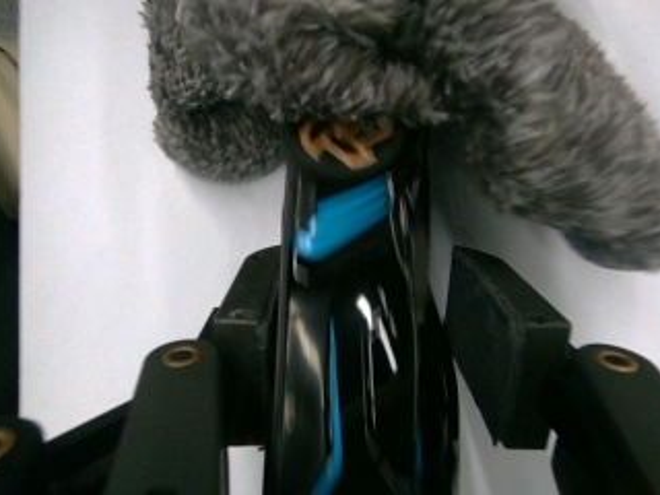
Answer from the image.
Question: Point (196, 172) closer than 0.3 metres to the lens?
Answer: yep

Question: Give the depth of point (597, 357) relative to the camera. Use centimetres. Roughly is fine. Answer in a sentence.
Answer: From the viewpoint of this photo, point (597, 357) is 6 centimetres away.

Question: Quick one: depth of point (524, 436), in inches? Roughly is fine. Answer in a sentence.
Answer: Point (524, 436) appears at a camera distance of 3 inches.

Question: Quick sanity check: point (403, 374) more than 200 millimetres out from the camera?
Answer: nope

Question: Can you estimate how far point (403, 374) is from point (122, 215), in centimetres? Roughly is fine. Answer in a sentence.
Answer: The real-world distance between point (122, 215) and point (403, 374) is approximately 11 centimetres.

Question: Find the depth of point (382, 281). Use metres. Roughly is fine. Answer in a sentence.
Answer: In this image, the depth of point (382, 281) is roughly 0.07 metres.

